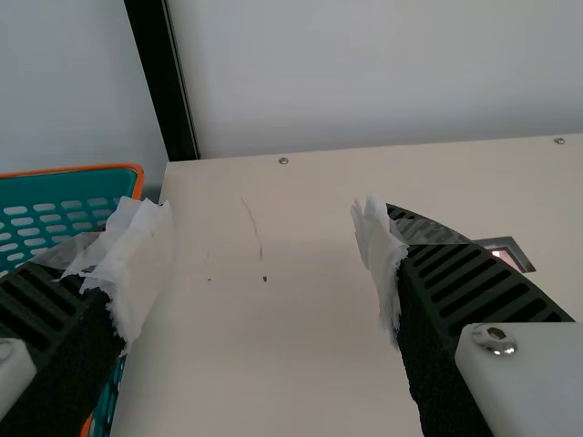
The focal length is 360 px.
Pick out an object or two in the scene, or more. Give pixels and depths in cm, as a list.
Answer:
- teal basket [108,182]: 44.7 cm

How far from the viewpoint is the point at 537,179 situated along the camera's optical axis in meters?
0.49

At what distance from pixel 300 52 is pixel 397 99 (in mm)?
170

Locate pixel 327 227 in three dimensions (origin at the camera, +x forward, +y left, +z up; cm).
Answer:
(43.3, -4.4, -1.8)

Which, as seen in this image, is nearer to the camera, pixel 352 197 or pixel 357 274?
pixel 357 274

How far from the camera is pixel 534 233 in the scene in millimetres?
426

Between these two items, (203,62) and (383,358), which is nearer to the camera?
(383,358)

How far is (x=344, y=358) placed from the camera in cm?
32.2

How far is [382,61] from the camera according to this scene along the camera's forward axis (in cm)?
50.6

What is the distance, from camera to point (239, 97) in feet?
1.71

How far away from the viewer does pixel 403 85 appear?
531 millimetres

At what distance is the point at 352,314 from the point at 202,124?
1.185 ft

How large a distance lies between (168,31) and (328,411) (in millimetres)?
433

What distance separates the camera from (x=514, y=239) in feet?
1.38

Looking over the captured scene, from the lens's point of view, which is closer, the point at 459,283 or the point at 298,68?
the point at 459,283

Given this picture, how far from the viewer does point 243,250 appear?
0.41 meters

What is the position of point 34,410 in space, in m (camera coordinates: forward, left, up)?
(0.069, 0.050, -0.038)

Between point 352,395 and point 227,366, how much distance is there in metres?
0.11
